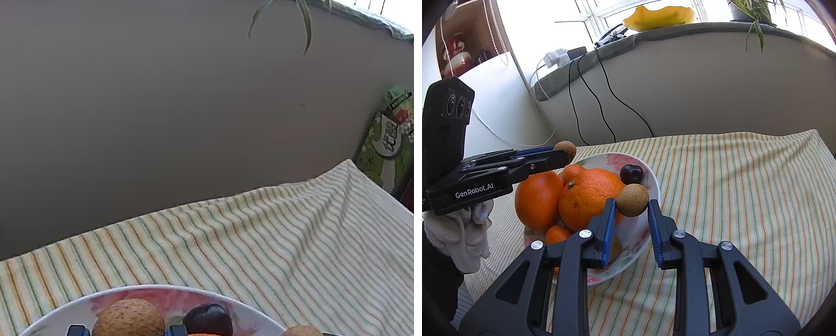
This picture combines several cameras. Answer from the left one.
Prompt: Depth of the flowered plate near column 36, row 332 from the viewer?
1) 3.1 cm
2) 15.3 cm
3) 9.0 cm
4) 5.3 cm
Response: 2

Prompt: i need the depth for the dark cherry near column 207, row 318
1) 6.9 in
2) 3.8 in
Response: 1

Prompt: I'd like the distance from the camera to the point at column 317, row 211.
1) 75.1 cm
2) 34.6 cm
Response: 2

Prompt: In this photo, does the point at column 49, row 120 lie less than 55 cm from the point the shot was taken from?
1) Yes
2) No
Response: 1

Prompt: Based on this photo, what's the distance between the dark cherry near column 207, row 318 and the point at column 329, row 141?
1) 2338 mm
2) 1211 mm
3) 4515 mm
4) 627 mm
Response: 4

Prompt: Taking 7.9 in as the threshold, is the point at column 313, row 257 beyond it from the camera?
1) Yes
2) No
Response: 1

